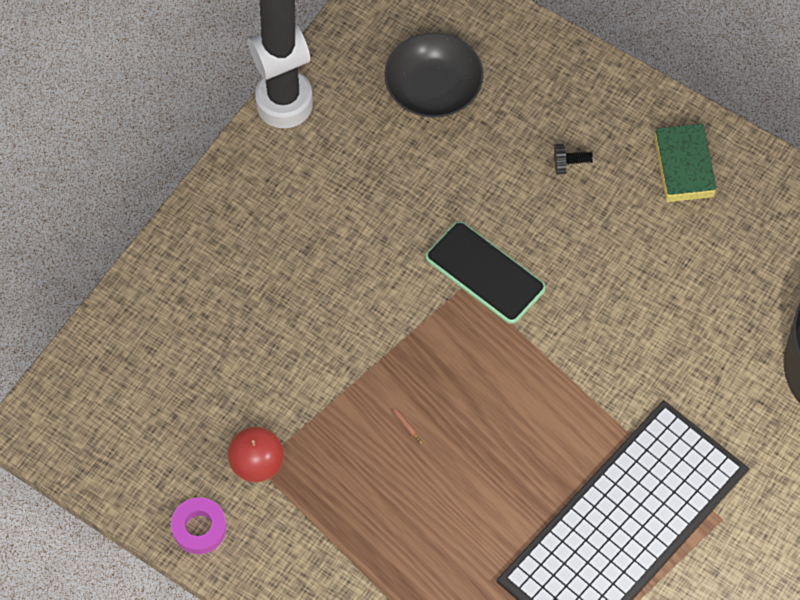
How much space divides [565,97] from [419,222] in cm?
25.9

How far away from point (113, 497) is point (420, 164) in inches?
22.54

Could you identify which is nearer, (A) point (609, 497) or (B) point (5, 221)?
(A) point (609, 497)

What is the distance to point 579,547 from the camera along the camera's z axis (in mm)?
2551

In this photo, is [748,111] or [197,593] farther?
[748,111]

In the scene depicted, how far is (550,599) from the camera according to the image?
2.521 meters

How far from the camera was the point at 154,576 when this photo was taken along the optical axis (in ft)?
10.498

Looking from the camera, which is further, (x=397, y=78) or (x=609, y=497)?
(x=397, y=78)

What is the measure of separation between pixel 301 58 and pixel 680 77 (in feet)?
3.386

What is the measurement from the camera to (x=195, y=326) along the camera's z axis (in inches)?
106.04

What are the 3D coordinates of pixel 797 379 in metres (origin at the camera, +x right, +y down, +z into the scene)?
(0.468, 0.094, 2.608)

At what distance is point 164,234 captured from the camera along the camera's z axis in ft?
9.016

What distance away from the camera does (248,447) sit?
255.8 centimetres

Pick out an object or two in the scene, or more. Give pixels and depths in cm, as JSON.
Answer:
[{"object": "bowl", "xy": [433, 74], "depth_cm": 284.0}, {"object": "bolt", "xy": [569, 158], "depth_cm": 276.4}]

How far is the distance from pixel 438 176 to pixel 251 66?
34.17 inches

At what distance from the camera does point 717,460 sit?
8.506 ft

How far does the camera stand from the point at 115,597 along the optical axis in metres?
3.187

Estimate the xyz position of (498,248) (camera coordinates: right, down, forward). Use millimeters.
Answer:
(121, -63, 2726)
